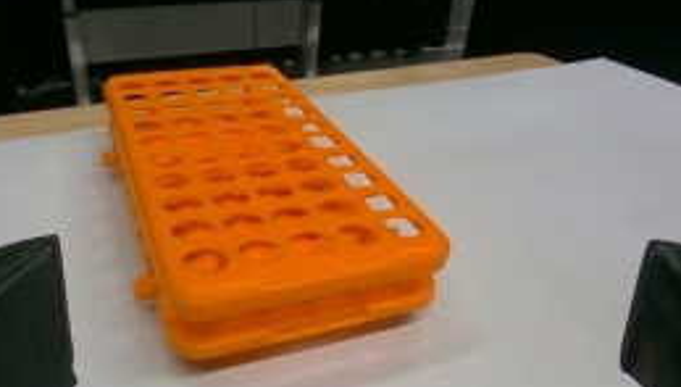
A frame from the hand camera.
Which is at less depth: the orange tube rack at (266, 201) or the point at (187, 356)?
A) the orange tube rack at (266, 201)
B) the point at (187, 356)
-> B)
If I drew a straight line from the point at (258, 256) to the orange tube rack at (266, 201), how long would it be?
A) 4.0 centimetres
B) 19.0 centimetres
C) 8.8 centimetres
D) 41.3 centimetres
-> A)
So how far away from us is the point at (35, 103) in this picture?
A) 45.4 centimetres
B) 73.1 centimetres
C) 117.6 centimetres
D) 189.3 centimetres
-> D)
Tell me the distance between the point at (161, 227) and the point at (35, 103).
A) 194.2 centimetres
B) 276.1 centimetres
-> A)
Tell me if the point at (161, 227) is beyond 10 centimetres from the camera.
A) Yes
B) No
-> A)
